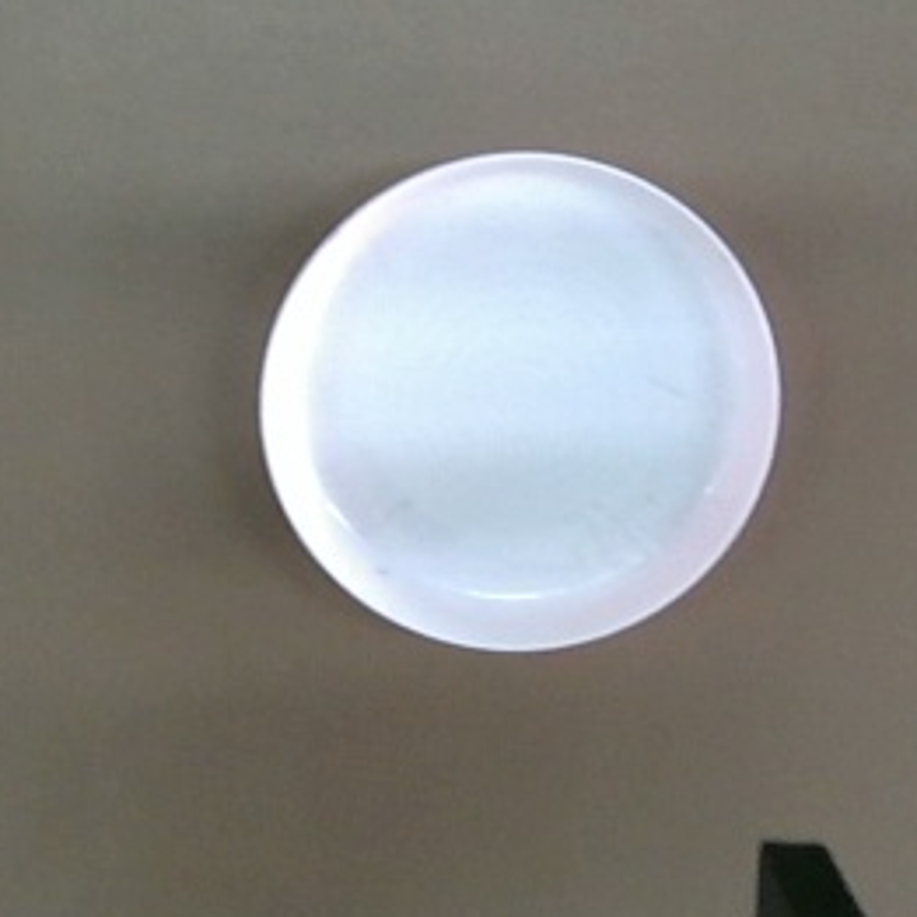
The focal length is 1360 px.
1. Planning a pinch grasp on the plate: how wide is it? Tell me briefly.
186 millimetres, roughly.
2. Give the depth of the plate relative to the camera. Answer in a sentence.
It's 501 millimetres away.
